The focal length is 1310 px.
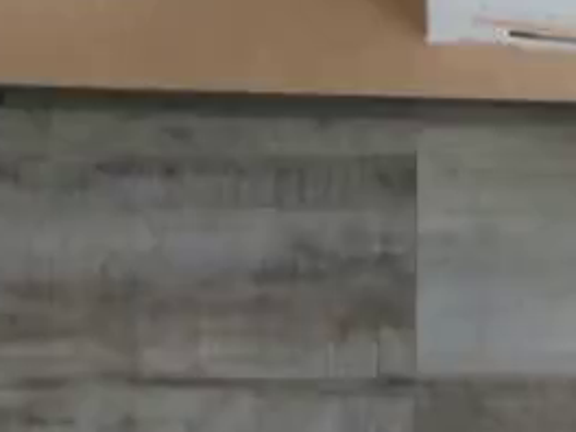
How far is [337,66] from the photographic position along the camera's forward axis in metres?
0.435

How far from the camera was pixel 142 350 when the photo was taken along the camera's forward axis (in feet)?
1.692

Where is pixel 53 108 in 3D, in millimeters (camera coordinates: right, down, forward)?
(-93, -43, 520)

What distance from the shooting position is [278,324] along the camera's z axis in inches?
20.10

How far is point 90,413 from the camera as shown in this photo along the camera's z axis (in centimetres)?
51.8

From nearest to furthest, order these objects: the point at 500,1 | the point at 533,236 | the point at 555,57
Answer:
1. the point at 500,1
2. the point at 555,57
3. the point at 533,236

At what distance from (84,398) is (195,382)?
44 mm

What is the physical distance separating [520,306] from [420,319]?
0.038 meters

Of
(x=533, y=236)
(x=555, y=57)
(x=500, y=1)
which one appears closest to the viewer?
(x=500, y=1)

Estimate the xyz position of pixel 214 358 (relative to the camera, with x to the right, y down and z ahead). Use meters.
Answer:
(-0.028, 0.055, 0.513)

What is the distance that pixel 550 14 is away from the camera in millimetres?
339

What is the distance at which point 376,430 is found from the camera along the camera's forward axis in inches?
19.92

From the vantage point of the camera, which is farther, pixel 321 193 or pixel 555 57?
pixel 321 193

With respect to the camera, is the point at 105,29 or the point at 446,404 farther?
the point at 446,404

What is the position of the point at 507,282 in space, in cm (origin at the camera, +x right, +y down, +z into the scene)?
(8.3, 2.5, 50.2)

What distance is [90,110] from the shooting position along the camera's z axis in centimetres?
51.9

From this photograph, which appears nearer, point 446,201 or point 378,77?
point 378,77

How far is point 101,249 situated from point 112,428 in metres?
0.069

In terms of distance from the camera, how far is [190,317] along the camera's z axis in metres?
0.514

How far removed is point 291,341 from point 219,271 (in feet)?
0.127

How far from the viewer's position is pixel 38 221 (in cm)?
52.1

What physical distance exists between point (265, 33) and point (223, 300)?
12.1 cm

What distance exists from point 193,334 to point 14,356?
71mm
